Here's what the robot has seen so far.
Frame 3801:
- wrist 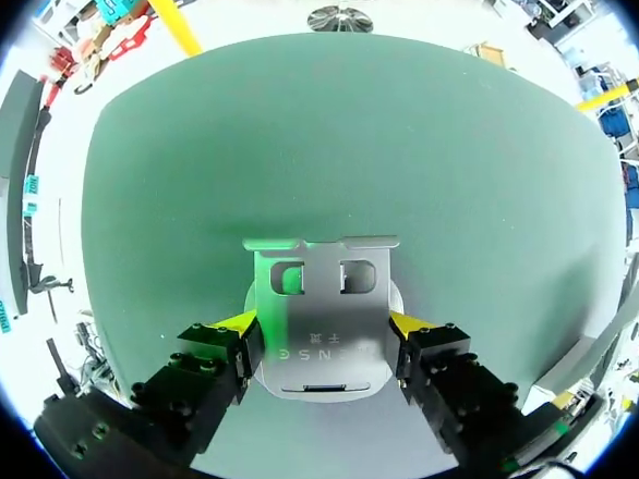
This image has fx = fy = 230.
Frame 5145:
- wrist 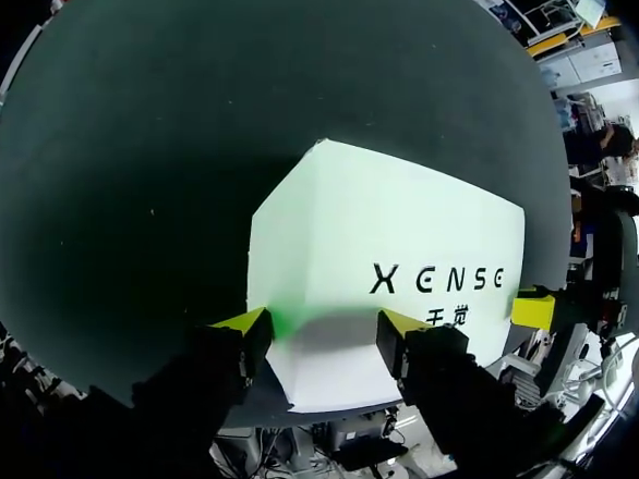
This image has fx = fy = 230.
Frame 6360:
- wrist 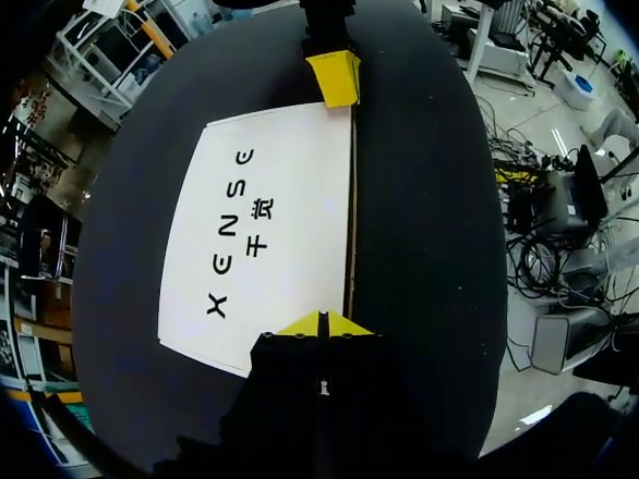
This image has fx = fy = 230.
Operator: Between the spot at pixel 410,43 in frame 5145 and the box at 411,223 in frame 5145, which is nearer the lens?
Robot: the box at 411,223 in frame 5145
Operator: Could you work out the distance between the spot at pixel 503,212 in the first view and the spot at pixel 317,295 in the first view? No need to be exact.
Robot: ~176 millimeters
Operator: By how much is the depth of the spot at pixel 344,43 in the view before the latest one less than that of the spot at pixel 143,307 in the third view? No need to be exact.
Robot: 59 millimeters
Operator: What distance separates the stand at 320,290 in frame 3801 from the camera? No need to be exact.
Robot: ~96 millimeters
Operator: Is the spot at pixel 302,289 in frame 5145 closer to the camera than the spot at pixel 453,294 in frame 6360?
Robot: yep
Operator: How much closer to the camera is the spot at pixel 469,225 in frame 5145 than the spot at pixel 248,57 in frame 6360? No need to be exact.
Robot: 147 millimeters
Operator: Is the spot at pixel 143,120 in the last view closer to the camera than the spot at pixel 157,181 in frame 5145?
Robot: nope
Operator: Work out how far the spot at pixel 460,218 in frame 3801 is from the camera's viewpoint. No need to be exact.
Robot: ~152 millimeters
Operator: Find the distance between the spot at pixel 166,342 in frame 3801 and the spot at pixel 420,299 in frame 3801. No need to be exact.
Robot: ~208 millimeters
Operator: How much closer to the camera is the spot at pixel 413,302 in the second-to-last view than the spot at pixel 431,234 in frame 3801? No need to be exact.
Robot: 39 millimeters
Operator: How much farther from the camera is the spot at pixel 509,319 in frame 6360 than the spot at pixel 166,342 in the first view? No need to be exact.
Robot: 467 millimeters
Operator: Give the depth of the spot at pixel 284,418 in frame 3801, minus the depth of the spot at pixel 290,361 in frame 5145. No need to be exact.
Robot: 52 millimeters
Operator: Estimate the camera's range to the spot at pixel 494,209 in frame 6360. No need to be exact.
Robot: ~144 millimeters
